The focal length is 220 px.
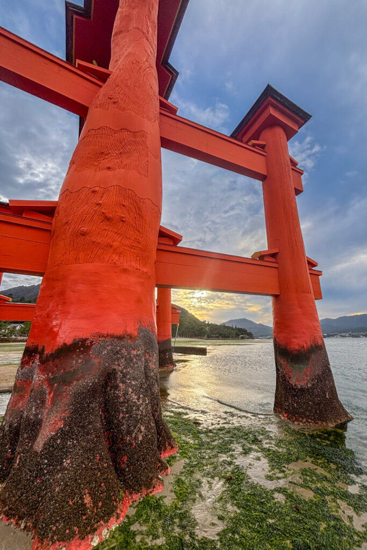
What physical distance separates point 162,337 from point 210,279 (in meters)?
8.15

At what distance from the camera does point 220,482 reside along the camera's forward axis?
108 inches

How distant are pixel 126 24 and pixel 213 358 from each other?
19739 mm

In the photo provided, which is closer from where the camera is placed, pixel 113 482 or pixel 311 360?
pixel 113 482

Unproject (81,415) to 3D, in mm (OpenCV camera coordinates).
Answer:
(-981, 1350, 2100)

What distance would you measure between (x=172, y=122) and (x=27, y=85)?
112 inches

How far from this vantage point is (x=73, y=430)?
79.9 inches

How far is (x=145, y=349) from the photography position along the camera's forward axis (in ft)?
9.12

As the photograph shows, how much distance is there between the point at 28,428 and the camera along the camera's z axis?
82.9 inches

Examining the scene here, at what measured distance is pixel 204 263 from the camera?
15.4 ft

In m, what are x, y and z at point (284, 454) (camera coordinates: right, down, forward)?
(1.62, 2.88, 3.50)

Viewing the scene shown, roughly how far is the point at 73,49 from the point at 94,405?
27.2ft

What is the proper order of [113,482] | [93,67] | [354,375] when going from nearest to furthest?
[113,482] → [93,67] → [354,375]

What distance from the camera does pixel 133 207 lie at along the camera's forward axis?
3.10 metres

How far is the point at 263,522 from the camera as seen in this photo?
213cm

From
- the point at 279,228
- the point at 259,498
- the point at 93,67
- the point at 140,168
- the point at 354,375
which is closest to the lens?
the point at 259,498

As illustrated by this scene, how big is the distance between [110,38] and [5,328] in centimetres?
4174

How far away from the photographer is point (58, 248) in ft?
9.23

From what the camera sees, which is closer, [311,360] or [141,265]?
[141,265]

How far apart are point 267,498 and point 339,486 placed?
3.64 ft

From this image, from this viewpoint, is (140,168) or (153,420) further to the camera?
(140,168)

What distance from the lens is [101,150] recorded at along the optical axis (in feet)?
10.7

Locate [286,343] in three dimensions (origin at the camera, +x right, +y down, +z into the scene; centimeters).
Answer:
(243, 162, 517)
